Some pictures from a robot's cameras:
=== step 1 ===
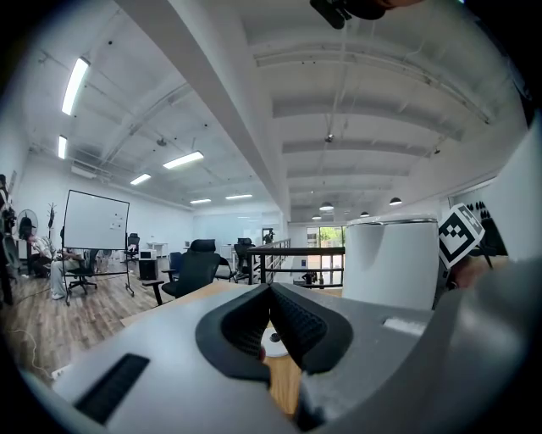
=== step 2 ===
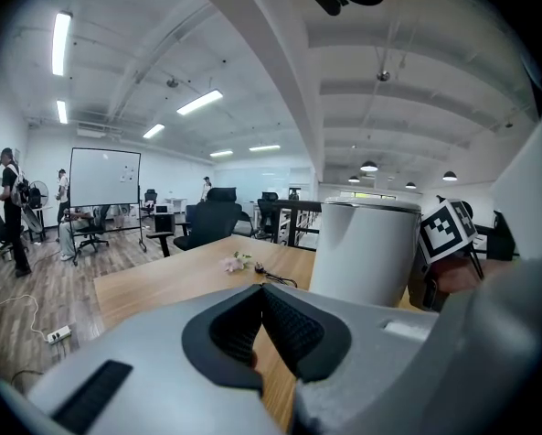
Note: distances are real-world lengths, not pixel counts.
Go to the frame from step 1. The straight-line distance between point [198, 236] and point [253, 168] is 5.57 m.
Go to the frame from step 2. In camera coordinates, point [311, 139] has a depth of 2.39 m.
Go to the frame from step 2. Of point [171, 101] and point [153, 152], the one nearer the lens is point [171, 101].
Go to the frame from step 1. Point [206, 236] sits 5.97 m from the camera.
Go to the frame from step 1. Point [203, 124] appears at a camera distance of 2.50 m.
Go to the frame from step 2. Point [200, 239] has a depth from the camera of 1.21 m.
